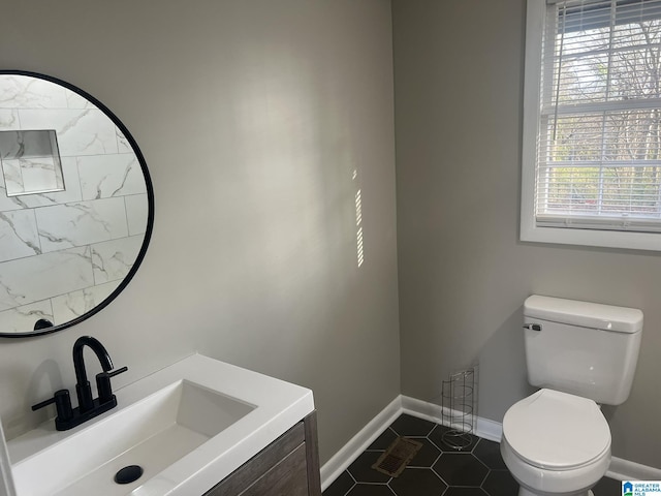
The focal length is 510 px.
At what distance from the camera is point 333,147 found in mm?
2373

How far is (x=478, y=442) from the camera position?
2738mm

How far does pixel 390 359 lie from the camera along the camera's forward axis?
117 inches

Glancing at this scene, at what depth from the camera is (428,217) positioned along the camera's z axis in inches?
109

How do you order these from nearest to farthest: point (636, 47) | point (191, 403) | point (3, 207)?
point (3, 207)
point (191, 403)
point (636, 47)

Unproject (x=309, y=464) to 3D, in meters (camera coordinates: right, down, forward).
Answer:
(-0.06, 0.66, 1.56)

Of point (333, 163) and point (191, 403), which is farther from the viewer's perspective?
point (333, 163)

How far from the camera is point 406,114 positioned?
273cm

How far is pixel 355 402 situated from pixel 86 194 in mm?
1769

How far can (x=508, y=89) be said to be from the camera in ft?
7.85

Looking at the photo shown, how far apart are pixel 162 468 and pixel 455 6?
2309 millimetres

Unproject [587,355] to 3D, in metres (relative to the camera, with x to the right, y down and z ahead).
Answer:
(1.11, 0.47, 2.23)

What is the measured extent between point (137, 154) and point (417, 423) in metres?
2.20

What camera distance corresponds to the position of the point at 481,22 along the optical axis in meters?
2.40

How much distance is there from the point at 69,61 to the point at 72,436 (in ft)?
3.28

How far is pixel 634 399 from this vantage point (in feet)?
7.67

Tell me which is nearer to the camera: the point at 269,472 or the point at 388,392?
the point at 269,472

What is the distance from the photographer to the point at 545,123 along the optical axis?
93.0 inches

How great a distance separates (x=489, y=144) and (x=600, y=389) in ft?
3.98

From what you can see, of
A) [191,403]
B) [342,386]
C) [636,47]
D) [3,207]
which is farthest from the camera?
[342,386]

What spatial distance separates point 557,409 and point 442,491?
2.22 ft

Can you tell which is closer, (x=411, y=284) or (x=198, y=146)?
(x=198, y=146)

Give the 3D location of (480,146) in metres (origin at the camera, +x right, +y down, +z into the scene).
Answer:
(0.74, -0.50, 2.52)
